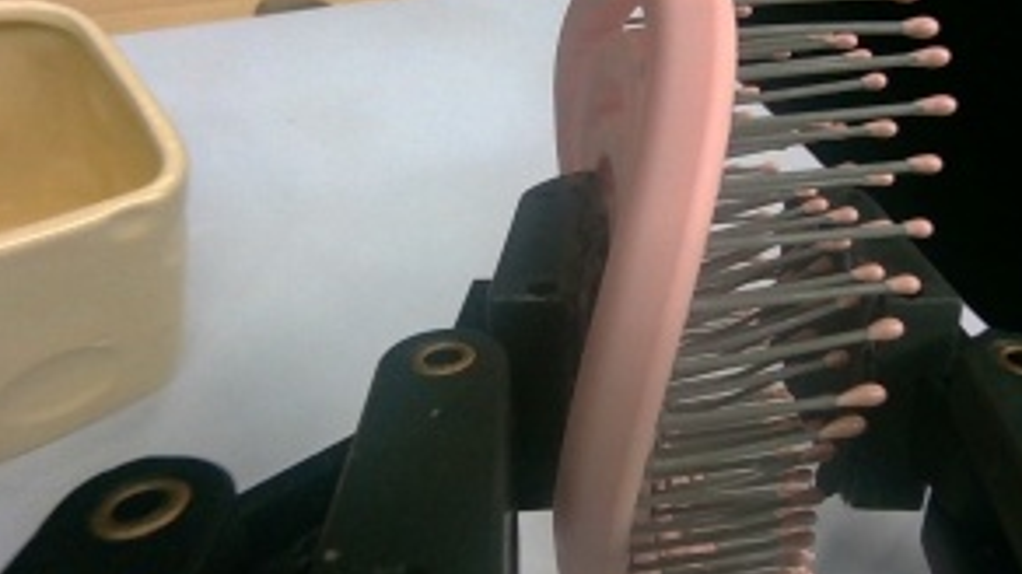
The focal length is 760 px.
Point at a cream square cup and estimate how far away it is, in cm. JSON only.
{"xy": [29, 145], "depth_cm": 23.7}
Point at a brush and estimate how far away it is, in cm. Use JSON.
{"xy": [698, 148], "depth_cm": 6.7}
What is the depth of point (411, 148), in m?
0.382
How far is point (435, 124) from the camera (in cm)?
39.9
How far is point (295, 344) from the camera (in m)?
0.294
